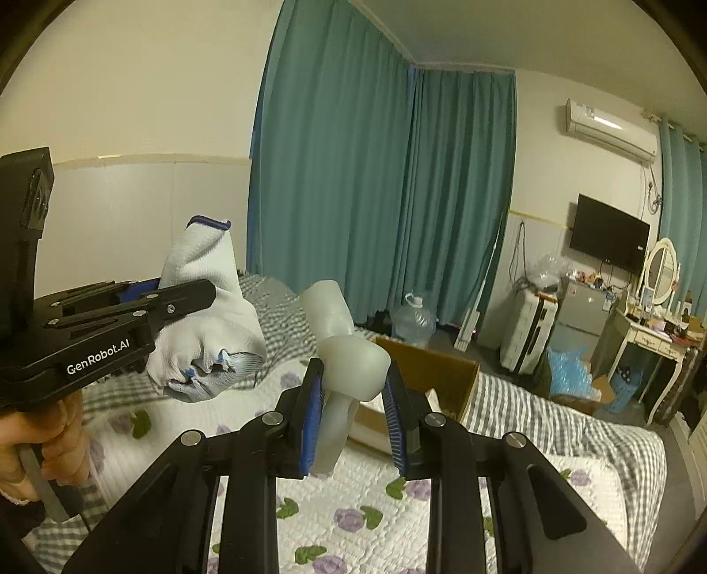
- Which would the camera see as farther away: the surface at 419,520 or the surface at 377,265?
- the surface at 377,265
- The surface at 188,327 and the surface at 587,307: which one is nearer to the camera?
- the surface at 188,327
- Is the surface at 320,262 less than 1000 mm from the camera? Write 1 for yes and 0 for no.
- 0
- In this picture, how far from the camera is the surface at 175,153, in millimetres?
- 657 mm
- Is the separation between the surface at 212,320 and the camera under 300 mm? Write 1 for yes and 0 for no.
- 1
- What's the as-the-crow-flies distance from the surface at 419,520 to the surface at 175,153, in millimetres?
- 1094 mm
